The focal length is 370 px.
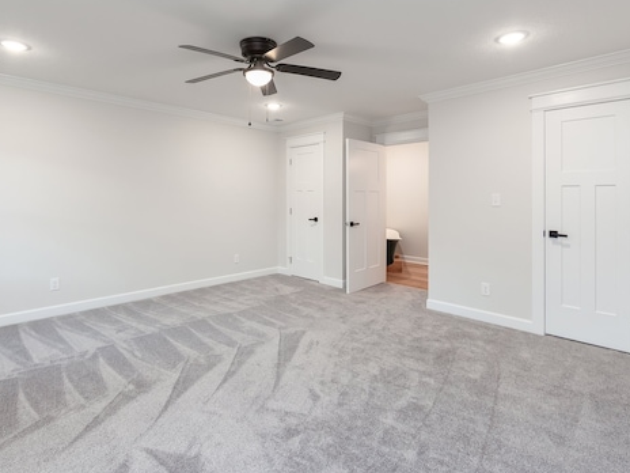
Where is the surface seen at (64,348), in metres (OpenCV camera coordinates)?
(-2.09, 0.93, 2.98)

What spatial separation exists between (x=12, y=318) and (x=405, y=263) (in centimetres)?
615

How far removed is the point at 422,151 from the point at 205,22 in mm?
5624

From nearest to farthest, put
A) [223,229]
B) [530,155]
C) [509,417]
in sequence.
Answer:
[509,417] → [530,155] → [223,229]

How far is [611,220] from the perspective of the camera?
3.21 metres

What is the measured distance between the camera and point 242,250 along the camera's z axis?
18.2ft

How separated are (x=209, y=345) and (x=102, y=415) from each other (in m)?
1.07

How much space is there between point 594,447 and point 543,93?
110 inches

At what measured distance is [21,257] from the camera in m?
3.49

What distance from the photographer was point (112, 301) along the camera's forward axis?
4161 millimetres

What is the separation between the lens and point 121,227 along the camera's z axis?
4.20 meters

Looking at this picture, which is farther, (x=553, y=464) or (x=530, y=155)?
(x=530, y=155)

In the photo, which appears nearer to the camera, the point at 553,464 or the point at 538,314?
the point at 553,464

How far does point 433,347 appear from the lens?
3.25 m

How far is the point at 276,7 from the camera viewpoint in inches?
84.7

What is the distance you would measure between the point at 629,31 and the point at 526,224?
163cm

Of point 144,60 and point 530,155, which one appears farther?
point 530,155

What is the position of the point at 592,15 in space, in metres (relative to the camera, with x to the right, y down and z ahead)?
(1.76, -1.41, 2.42)

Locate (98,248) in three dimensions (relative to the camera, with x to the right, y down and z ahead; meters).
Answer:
(-2.47, 0.13, 4.03)

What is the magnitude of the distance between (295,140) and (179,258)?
2.46 metres

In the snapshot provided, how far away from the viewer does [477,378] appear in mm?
2721

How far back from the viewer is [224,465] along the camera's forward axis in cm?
176

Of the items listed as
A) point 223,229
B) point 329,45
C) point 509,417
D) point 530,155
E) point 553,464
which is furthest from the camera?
point 223,229
